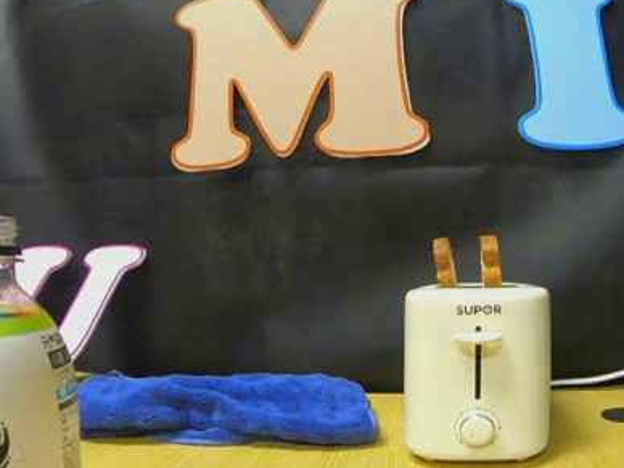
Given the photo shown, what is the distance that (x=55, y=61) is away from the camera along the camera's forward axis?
34.68 inches

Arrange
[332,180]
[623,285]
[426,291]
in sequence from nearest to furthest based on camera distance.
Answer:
[426,291] → [623,285] → [332,180]

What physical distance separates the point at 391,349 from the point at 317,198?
0.866 ft

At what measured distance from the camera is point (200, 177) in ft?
2.52

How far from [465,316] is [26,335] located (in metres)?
0.33

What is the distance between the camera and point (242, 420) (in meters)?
0.49

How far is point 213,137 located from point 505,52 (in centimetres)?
44.7

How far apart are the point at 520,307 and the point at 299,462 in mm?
252

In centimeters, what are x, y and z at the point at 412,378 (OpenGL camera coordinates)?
(8.4, -14.0, -41.7)

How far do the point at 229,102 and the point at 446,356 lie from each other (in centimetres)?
55.0

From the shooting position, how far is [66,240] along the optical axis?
838 millimetres

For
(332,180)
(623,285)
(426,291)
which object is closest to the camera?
(426,291)

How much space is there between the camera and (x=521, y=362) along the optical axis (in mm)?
374

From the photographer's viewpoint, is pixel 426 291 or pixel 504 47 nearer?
pixel 426 291

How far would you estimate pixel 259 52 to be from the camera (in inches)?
29.98

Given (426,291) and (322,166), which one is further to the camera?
(322,166)

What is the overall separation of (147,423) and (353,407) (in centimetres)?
22.4

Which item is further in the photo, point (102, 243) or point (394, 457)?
point (102, 243)

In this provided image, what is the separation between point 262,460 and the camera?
42.9cm

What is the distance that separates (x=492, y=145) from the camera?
2.134ft

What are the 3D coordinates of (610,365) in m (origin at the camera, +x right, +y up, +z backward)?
(0.391, -0.197, -0.579)

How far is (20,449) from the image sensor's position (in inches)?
5.65

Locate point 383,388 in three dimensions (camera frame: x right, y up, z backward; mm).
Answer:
(98, -249, -697)
